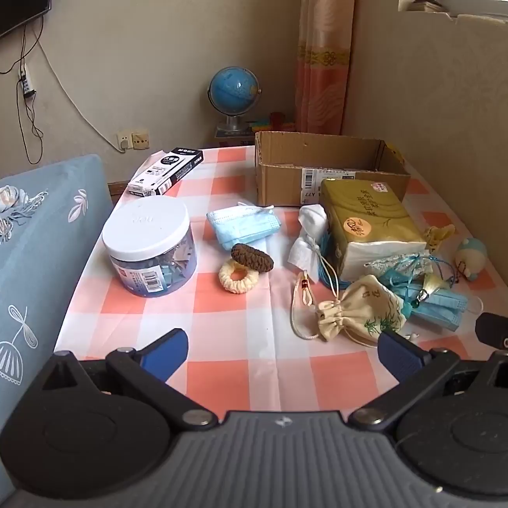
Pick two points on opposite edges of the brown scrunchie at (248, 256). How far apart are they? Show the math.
Physical size ≈ 4.9 cm
Edges: (231, 249), (273, 267)
Apparent size = sqrt((273 - 231)^2 + (267 - 249)^2) = 46 px
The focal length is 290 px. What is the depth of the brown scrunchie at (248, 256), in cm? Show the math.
Distance = focal length * physical size / apparent size = 290 * 4.9 / 46 = 30.9 cm
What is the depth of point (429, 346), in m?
0.260
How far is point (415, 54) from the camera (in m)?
0.464
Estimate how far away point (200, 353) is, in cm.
25.0
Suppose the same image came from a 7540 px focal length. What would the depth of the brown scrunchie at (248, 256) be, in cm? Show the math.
Distance = focal length * physical size / apparent size = 7540 * 4.9 / 46 = 803.2 cm
